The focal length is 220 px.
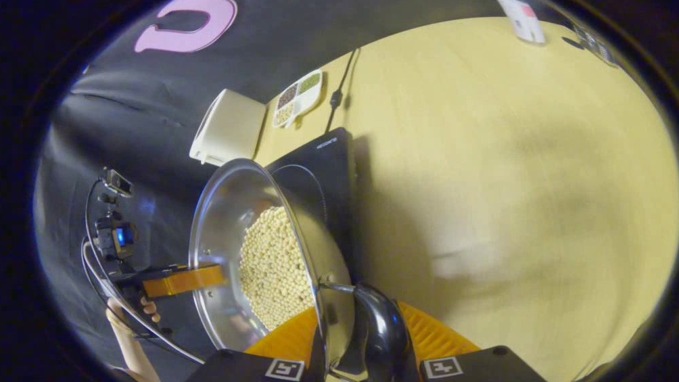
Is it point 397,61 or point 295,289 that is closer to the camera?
point 295,289

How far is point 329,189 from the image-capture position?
0.27 m

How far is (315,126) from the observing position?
0.42 metres

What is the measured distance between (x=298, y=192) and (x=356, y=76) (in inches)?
11.62

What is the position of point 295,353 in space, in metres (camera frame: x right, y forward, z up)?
(-0.023, 0.069, -0.081)

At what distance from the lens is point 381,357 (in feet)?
0.24

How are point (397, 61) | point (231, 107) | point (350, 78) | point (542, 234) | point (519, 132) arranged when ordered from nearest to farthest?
point (542, 234), point (519, 132), point (397, 61), point (350, 78), point (231, 107)

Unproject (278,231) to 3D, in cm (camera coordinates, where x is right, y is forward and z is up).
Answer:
(-7.3, 24.4, -5.2)

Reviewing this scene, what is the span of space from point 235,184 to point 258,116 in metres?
0.42

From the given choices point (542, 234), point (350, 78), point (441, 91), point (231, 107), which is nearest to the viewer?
point (542, 234)

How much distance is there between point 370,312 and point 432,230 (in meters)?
0.16

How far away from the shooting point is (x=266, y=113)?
0.59 m

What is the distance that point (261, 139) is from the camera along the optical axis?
1.827 ft

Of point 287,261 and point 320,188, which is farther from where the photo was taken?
point 320,188

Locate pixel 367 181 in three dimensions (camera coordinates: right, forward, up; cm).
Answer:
(3.9, 30.0, 1.5)

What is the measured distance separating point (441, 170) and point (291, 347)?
0.798ft

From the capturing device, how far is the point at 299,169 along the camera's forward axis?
0.32 meters

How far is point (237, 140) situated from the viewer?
505 mm

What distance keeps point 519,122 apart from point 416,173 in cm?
15.9

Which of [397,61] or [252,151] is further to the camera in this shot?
[252,151]

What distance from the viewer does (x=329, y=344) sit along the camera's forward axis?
0.09 meters

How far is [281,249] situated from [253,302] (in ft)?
0.39

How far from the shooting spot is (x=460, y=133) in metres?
0.23
